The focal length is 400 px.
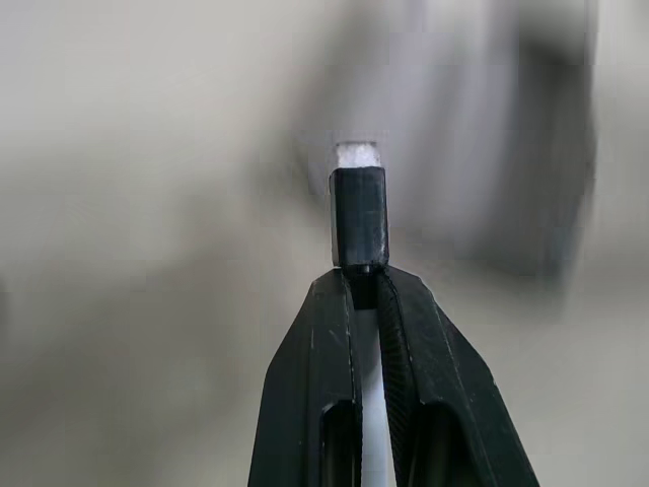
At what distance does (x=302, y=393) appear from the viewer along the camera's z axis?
61mm

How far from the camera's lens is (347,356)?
2.53 inches

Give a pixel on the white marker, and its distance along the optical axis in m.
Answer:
(358,213), 0.095 m

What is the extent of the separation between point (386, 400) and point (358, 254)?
35 mm

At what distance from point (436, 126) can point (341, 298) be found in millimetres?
168

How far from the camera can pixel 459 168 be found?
0.21 m

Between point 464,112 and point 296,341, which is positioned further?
point 464,112

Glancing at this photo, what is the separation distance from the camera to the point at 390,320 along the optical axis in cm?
7.5

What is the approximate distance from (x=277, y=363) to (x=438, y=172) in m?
0.16

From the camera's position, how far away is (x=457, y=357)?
65 mm

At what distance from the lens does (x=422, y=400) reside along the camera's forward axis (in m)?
0.06

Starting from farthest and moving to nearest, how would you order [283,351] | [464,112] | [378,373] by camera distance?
[464,112]
[378,373]
[283,351]

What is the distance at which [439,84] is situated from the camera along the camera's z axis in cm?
23.0

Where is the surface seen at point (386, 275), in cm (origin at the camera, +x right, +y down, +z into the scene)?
(1.4, 0.7, 9.1)

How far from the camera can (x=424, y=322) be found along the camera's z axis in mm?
71

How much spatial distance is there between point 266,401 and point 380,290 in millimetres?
36

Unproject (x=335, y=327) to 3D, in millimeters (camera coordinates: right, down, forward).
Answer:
(2, 15, 70)

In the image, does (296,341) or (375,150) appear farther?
(375,150)
